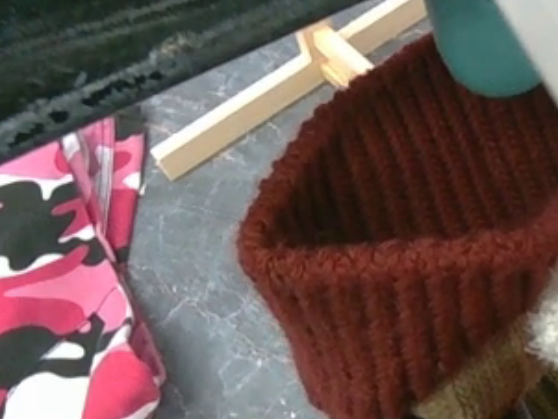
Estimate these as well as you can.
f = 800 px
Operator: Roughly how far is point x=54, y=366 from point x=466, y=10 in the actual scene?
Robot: 442 mm.
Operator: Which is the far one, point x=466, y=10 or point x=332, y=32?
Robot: Point x=332, y=32.
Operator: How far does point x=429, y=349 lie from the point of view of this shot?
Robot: 97 mm.
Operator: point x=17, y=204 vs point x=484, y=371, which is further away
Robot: Point x=17, y=204.
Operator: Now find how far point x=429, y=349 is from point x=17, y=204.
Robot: 473 mm.
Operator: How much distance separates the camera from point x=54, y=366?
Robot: 486 mm.
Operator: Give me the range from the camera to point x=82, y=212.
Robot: 548 mm.
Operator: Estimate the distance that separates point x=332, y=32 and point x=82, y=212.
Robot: 199 mm.
